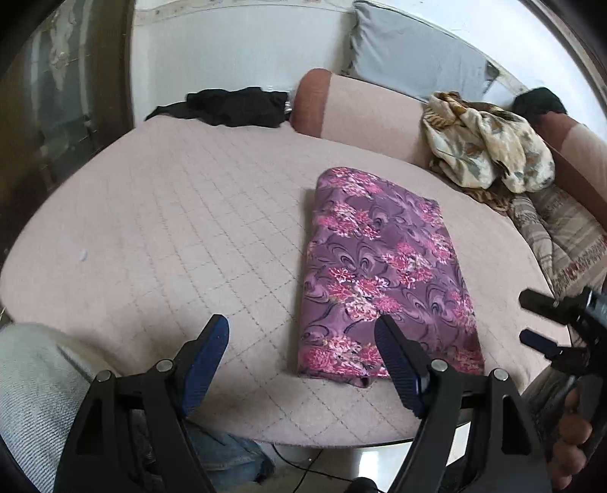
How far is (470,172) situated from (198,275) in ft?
2.358

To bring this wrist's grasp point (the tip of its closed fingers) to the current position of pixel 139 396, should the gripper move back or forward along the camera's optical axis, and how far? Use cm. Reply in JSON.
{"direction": "back", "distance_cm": 7.6}

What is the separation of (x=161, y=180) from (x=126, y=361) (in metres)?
0.323

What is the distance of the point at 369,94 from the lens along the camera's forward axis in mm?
596

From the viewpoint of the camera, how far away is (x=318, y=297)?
0.694ft

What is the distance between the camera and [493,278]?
0.335m

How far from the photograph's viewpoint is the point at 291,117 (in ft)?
2.194

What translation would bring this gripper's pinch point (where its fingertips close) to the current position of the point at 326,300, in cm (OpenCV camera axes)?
(2.3, 0.6, 7.8)

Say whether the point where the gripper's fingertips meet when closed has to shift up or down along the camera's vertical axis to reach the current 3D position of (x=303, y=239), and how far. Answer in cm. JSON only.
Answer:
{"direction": "up", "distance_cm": 5.6}

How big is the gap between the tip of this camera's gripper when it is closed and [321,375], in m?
0.077

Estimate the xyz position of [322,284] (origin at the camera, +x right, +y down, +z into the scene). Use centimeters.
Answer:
(1.9, 2.7, 22.3)

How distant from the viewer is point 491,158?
0.486m

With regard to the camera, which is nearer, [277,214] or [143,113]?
[277,214]

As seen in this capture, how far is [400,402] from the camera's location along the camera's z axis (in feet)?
0.618

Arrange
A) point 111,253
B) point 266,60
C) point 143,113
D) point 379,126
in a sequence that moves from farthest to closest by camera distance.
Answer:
point 143,113 → point 266,60 → point 379,126 → point 111,253

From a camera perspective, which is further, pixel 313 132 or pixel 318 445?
pixel 313 132

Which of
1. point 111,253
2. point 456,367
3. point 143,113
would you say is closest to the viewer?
point 456,367

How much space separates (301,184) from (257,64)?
746 mm

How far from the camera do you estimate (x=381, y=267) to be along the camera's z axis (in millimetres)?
249

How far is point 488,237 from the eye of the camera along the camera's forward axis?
1.431ft

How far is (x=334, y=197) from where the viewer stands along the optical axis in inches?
11.86

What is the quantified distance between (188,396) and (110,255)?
27.4 cm

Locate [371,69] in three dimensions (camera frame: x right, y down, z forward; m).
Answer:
(0.244, -0.656, 0.603)

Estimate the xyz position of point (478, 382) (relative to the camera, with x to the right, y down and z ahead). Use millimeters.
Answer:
(65, 47, 58)

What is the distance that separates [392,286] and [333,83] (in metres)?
0.687

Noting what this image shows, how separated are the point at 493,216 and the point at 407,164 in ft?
1.056

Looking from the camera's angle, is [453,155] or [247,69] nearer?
[453,155]
